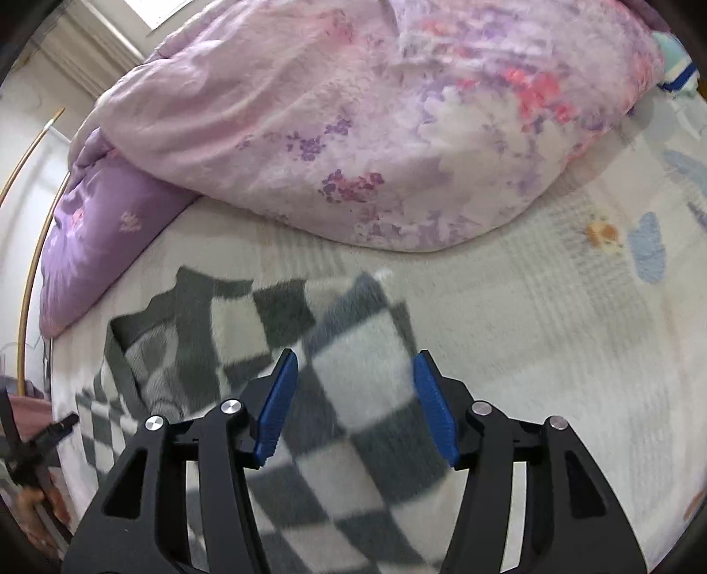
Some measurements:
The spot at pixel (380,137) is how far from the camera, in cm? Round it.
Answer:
18
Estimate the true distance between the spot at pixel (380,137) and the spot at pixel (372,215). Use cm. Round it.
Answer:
6
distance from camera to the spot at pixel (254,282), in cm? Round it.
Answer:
24
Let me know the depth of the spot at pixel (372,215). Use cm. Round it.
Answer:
20
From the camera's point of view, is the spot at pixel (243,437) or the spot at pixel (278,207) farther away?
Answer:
spot at pixel (278,207)
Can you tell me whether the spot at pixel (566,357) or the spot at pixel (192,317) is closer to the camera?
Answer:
spot at pixel (566,357)
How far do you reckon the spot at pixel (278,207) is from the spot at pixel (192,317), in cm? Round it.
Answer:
15
